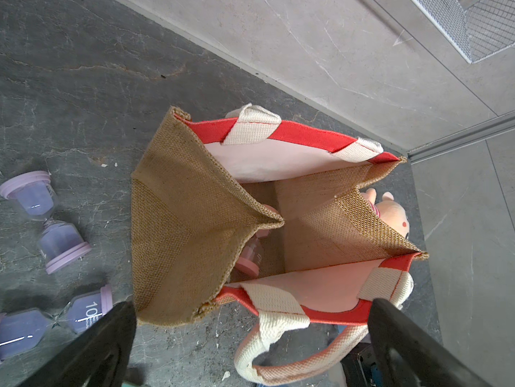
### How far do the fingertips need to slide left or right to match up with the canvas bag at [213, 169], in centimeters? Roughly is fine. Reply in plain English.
The side offset from the fingertips to the canvas bag at [213, 169] works out to 3 cm to the left.

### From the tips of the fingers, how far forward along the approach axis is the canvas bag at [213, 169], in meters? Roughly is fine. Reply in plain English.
The forward offset of the canvas bag at [213, 169] from the gripper's fingertips along the approach axis is 0.10 m.

